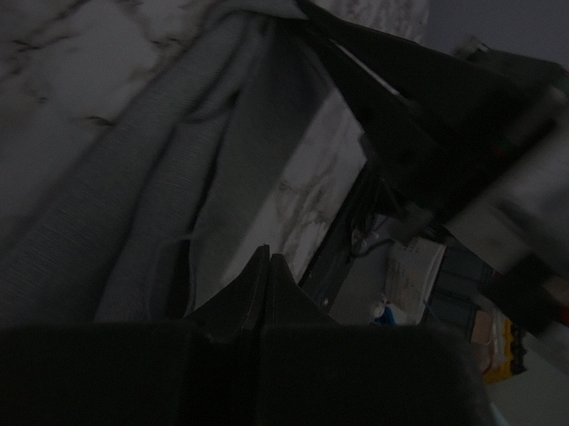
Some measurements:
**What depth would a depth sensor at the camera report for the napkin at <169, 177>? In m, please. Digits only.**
0.14

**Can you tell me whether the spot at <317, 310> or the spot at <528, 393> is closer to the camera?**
spot at <317, 310>

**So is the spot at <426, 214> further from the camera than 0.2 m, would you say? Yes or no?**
No

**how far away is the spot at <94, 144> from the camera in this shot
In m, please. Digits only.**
0.12

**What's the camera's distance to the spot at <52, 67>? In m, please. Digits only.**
0.10

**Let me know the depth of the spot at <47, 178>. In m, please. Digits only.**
0.11

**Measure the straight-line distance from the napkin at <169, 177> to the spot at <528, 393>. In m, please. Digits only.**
2.82

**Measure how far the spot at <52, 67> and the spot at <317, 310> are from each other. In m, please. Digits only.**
0.11

